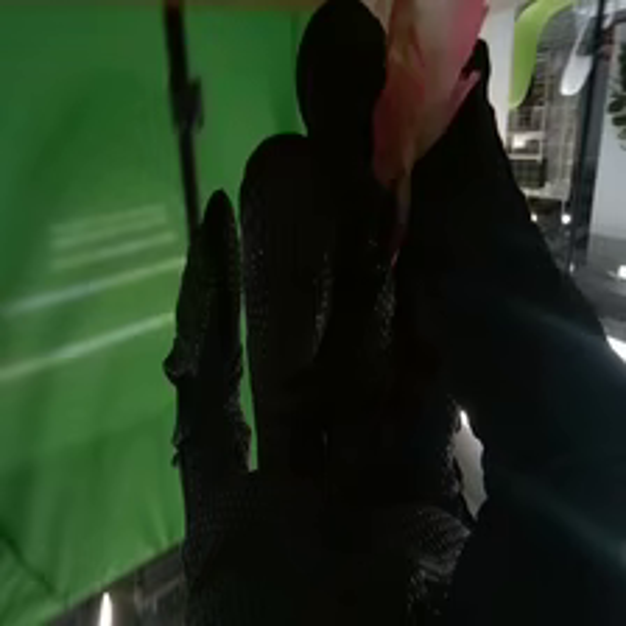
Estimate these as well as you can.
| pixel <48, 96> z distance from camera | 977 mm. |
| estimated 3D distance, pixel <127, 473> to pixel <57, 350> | 352 mm. |
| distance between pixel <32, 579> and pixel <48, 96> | 921 mm. |
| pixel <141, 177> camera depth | 1112 mm. |
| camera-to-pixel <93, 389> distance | 1135 mm. |
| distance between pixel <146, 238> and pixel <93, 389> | 362 mm. |
